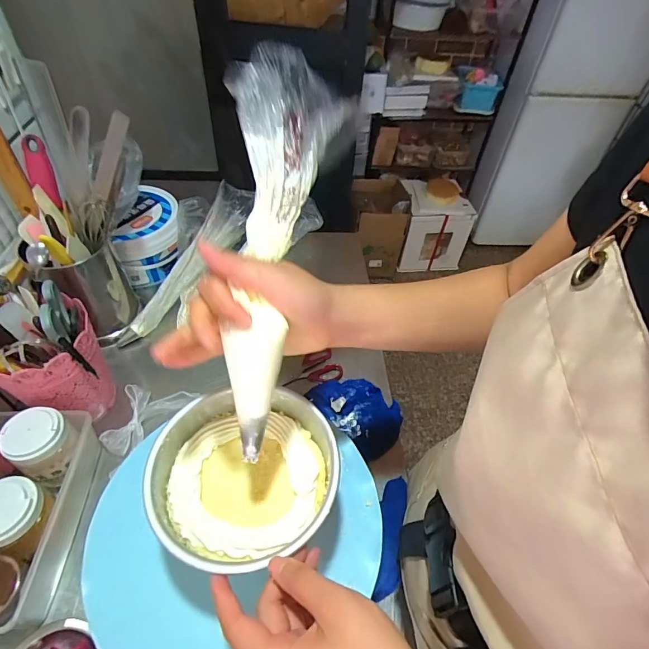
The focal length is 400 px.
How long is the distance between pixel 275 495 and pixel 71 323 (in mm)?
399

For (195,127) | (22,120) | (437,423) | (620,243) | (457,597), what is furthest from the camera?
(437,423)

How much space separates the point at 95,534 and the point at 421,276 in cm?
192.9

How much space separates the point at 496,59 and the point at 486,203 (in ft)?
2.19

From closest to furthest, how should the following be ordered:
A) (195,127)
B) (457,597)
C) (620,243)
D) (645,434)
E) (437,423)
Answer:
(645,434)
(620,243)
(457,597)
(195,127)
(437,423)

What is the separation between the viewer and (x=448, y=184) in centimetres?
207.3

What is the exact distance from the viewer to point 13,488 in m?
0.44

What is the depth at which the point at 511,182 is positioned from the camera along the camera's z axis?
1941mm

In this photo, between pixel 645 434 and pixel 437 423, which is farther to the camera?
pixel 437 423

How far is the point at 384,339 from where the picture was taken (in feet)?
1.17

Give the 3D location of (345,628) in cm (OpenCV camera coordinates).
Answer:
(1.3, 19.2, 25.2)

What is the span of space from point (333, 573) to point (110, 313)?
1.881ft

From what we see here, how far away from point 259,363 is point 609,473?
21.7 centimetres

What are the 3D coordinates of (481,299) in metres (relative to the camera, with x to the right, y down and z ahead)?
(0.145, -0.023, 0.369)

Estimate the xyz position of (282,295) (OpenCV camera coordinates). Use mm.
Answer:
(-31, -22, 293)

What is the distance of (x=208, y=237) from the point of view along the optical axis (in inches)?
30.26

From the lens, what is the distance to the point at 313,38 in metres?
1.12

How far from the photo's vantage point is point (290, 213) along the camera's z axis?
0.33 meters

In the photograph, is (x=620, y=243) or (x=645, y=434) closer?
(x=645, y=434)

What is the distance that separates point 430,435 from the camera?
1.50 meters

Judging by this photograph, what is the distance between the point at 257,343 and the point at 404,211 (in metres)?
1.63

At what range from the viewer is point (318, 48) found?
114.6cm

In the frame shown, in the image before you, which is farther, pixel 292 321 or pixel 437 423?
pixel 437 423
